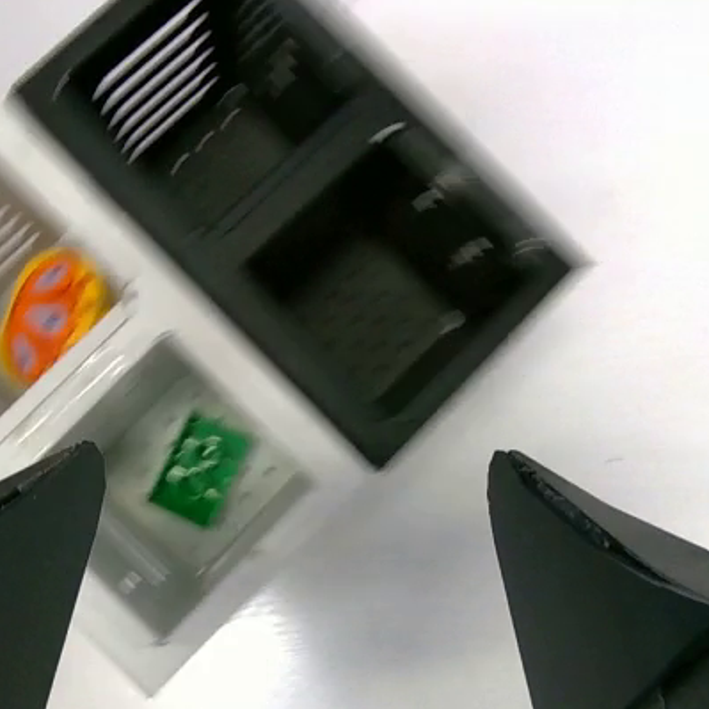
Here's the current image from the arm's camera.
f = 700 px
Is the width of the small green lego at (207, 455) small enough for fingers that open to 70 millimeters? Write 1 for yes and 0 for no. 1
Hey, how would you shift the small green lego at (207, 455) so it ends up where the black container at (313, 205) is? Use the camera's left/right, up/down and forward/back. 51 millimeters to the right; 100 millimeters up; 71 millimeters back
